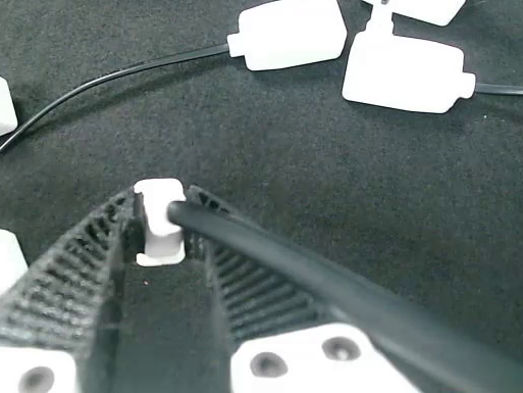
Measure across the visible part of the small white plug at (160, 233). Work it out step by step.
True span ≈ 2.4 cm
Opposite edges: (159, 179), (161, 265)
Span in pixels = √((161 - 159)² + (265 - 179)²) = 86 px
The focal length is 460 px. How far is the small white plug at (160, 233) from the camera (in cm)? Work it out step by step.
Distance = focal length × true span / span in pixels = 460 × 2.4 / 86 = 12.8 cm
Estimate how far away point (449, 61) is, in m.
0.202
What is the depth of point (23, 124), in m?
0.237
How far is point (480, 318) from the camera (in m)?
0.183
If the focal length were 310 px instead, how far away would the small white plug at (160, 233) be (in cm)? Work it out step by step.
Distance = focal length × true span / span in pixels = 310 × 2.4 / 86 = 8.7 cm
